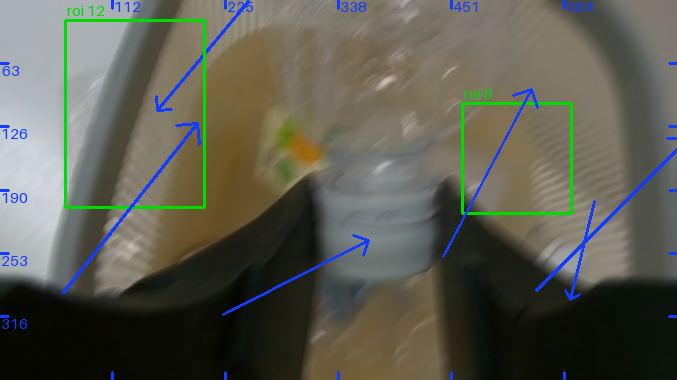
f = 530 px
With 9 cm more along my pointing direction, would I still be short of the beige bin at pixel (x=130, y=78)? No
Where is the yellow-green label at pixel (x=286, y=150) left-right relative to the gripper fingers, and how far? Left by 6.3 cm
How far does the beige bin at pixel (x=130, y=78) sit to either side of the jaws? Left by 9.6 cm
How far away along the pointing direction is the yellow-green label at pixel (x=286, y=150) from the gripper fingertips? 10.9 cm
